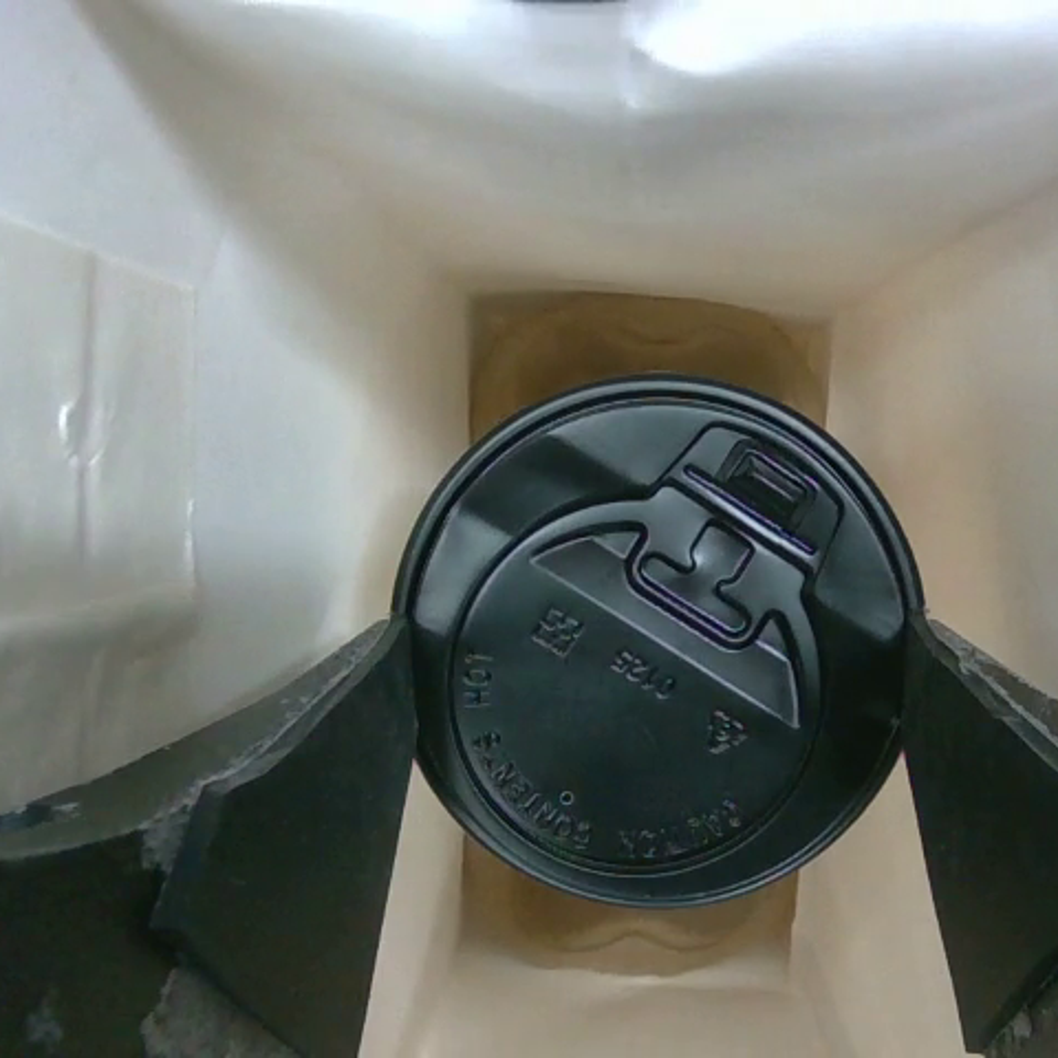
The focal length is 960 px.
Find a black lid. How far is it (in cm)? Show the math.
Location: (660, 594)
Edge pixels: (611, 899), (693, 379)
Size in pixels = √((693 - 611)² + (899 - 379)²) = 526 px
Real size ≈ 8.2 cm
Distance from the camera = focal length × real size / size in pixels = 960 × 8.2 / 526 = 15.0 cm
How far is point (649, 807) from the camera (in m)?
0.15
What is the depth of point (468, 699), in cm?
14.8
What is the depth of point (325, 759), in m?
0.10
